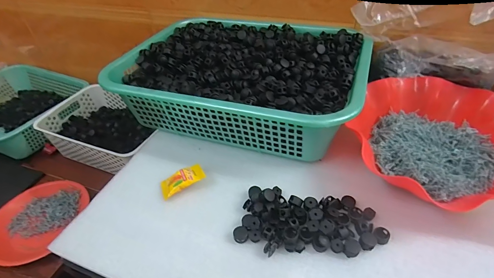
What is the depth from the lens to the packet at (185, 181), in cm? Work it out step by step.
Opposite edges: (161, 191), (202, 168)
True size parallel to the image plane: about 6.3 cm
Size in the image = sqrt((202 - 161)^2 + (191 - 168)^2) = 47 px
Focal length: about 290 px
Depth = focal length * true size / size in the image = 290 * 6.3 / 47 = 38.9 cm
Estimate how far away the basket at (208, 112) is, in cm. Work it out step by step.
Opposite edges: (101, 69), (362, 105)
True size parallel to the image plane: about 45.2 cm
Size in the image = sqrt((362 - 101)^2 + (105 - 69)^2) = 263 px
Depth = focal length * true size / size in the image = 290 * 45.2 / 263 = 49.8 cm
